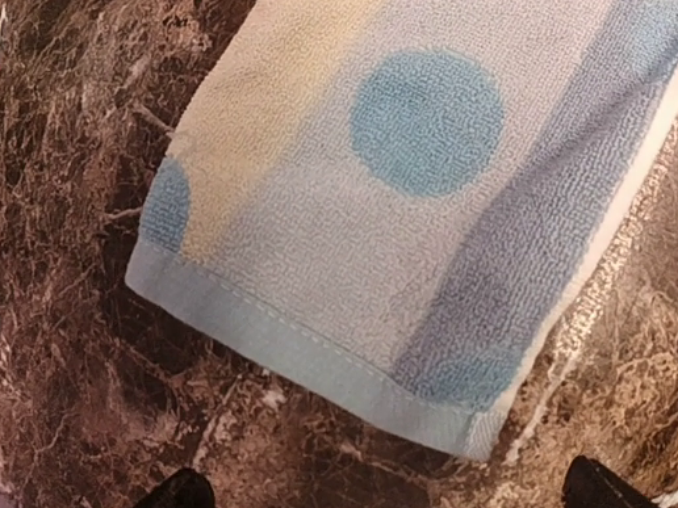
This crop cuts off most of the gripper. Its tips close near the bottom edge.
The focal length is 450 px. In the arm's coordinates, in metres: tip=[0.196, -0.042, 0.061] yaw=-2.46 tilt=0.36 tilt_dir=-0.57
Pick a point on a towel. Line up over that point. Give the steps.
Towel: at (409, 159)
Where the gripper would land: (404, 424)
Offset right in the image ≈ 0.002 m
Offset up in the image ≈ 0.080 m
Image right, in the arm's axes = (cos(yaw), sin(yaw)) = (cos(-2.46), sin(-2.46)) = (-0.777, -0.630)
Image up, in the arm's axes = (-sin(yaw), cos(yaw)) = (0.630, -0.777)
Move = offset right * image right + offset up * image up = 0.002 * (-0.777, -0.630) + 0.080 * (0.630, -0.777) = (0.049, -0.063) m
Target = tip + move = (0.196, -0.042) + (0.049, -0.063) = (0.245, -0.105) m
Distance to move = sqrt(0.049^2 + (-0.063)^2) = 0.080 m
Lined up before moving (within 0.02 m)? 0.080 >= 0.02, so no
